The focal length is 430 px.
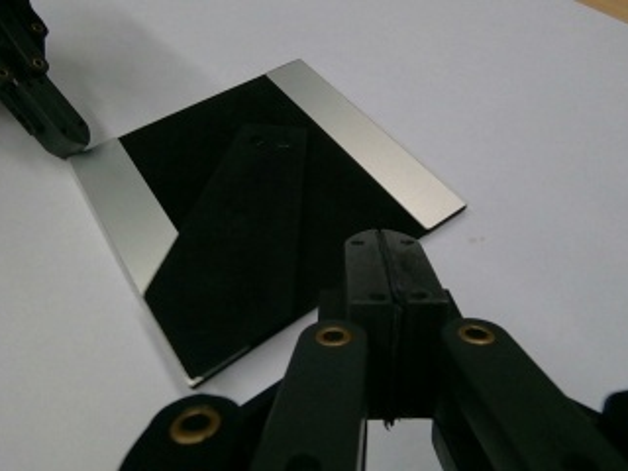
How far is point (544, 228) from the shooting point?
215mm

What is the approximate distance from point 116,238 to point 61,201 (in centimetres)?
4.4

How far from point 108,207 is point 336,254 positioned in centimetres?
12.5

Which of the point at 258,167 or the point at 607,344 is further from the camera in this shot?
the point at 258,167

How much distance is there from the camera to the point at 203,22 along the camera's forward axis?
32.9 centimetres

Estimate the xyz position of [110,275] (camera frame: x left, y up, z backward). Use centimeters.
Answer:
(9.8, -1.9, -21.3)

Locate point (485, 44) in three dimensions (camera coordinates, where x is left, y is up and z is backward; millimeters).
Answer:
(-126, 141, -303)

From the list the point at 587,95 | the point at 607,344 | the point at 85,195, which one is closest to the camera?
the point at 607,344

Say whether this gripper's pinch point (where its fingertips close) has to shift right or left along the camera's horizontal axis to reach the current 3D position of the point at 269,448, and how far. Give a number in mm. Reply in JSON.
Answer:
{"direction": "left", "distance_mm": 22}

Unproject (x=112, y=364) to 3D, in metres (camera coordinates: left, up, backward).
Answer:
(0.086, -0.055, -0.189)

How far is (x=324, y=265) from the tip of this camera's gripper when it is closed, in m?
0.093

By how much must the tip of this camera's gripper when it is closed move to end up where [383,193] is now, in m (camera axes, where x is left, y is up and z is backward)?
(-0.021, 0.029, -0.117)

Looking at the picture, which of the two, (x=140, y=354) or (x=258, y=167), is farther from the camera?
(x=258, y=167)

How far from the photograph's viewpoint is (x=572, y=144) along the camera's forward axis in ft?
0.808

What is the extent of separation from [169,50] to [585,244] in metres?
0.295

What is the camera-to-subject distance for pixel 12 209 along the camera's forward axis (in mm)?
237

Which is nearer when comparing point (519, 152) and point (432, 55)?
point (519, 152)

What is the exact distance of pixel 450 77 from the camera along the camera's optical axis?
283mm

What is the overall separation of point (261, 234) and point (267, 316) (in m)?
0.043

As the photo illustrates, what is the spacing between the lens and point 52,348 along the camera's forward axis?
0.194m

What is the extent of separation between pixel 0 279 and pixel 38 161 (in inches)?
2.99

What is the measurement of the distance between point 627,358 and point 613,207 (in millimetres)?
86

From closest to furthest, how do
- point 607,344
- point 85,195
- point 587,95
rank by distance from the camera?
point 607,344 → point 85,195 → point 587,95

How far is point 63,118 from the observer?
0.790 feet

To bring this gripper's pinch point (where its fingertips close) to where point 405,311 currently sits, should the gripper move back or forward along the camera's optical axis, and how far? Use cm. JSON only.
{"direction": "back", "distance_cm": 3.6}

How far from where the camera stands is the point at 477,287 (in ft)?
0.651

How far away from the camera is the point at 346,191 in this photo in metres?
0.229
